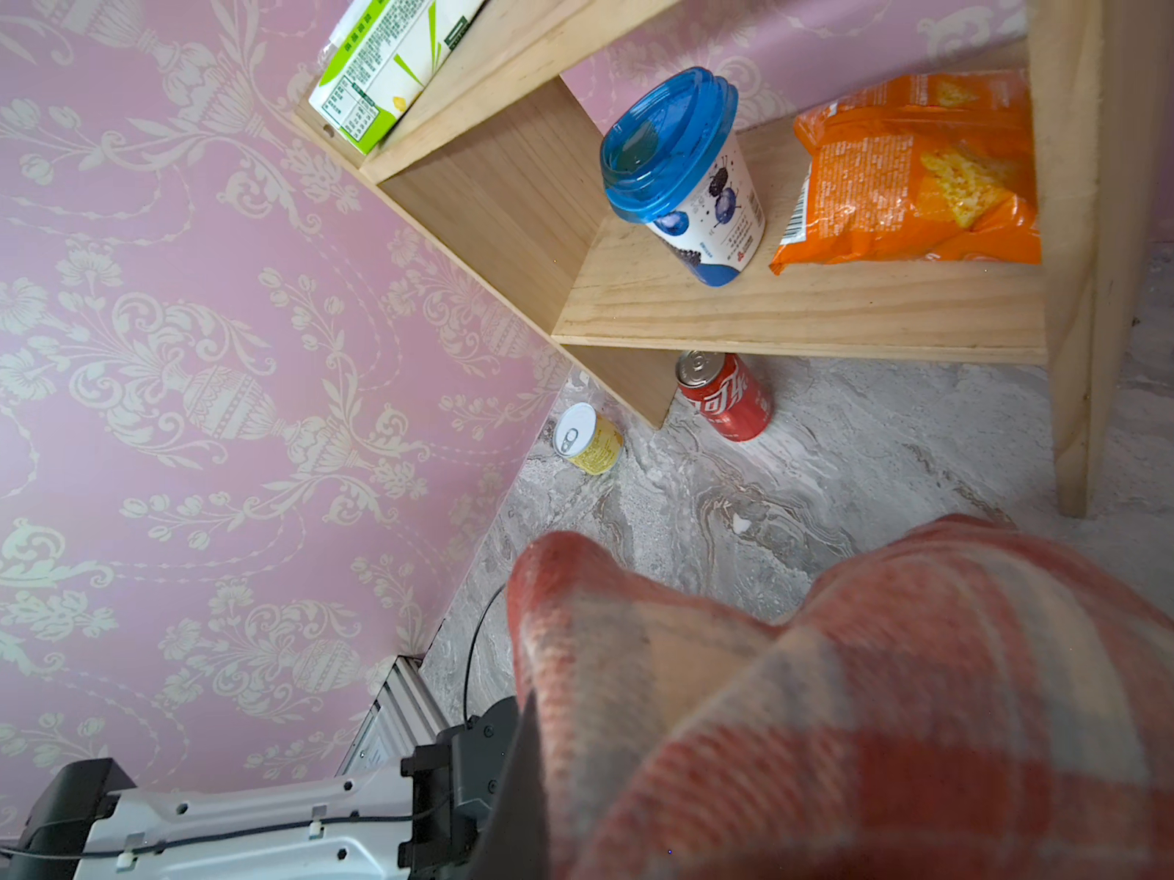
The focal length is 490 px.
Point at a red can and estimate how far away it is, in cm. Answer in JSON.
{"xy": [727, 395], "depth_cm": 48.8}
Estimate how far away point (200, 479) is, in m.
0.60
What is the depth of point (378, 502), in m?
0.74
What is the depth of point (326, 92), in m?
0.32
